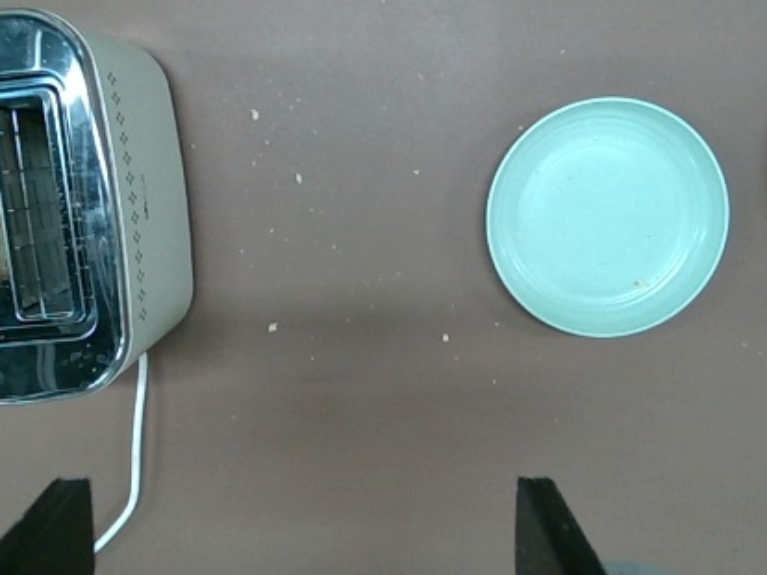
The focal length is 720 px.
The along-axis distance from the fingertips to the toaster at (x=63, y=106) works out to 282 millimeters.
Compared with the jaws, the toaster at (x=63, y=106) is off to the left.
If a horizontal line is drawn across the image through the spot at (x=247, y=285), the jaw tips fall below it.
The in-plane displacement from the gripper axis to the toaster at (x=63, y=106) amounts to 166 millimeters left and 108 millimeters up.
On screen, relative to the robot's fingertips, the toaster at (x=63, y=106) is higher.
